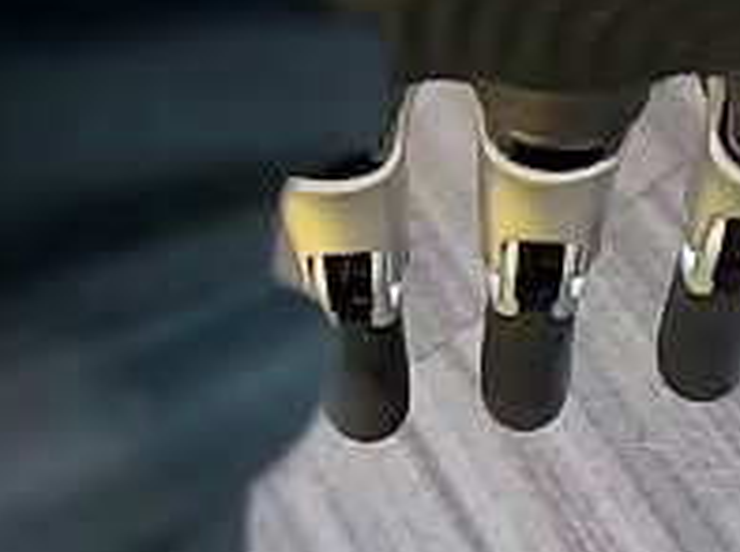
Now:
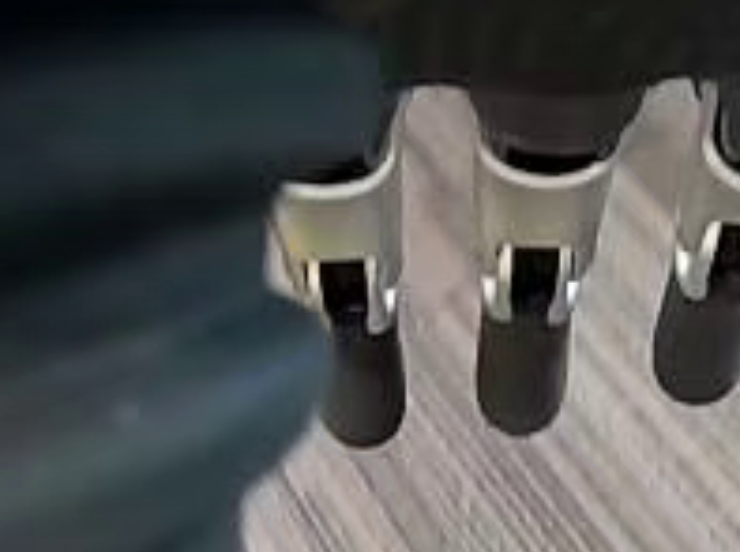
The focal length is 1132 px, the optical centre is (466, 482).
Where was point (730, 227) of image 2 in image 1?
on the gripper
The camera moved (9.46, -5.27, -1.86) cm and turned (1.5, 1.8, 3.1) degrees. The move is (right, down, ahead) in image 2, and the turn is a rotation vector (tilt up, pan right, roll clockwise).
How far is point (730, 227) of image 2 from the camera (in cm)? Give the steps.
Same point in image 1: it moves with the camera, so can't triangulate
Depth ≈ 14.0 cm
